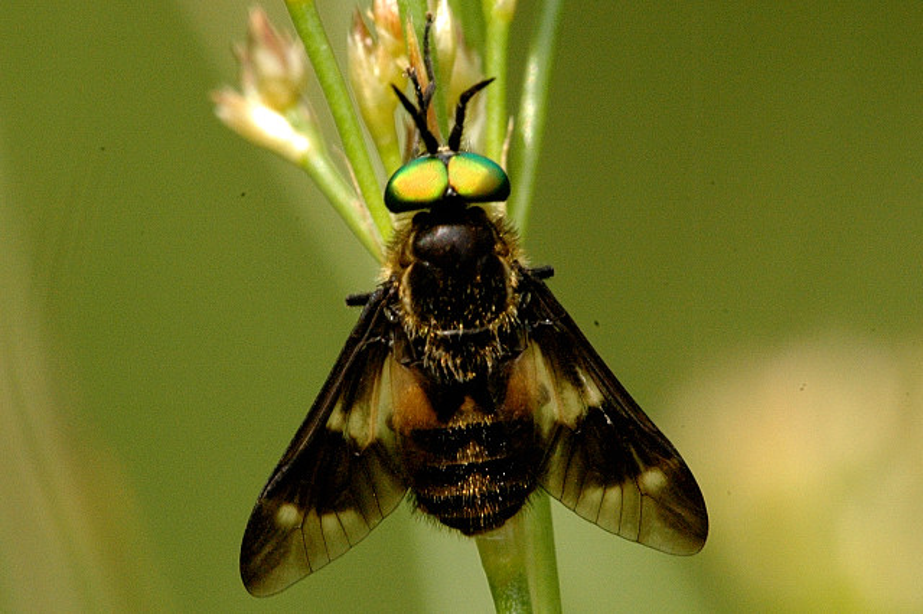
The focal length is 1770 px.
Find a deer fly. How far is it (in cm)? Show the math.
Position in the image: (462, 391)
Edge pixels: (457, 529), (488, 79)
Span in the image = √((488 - 457)² + (529 - 79)²) = 451 px
Actual span ≈ 1.1 cm
Depth = focal length · actual span / span in the image = 1770 · 1.1 / 451 = 4.3 cm
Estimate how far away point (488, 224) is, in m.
0.044
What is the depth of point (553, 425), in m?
0.044
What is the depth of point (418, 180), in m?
0.042
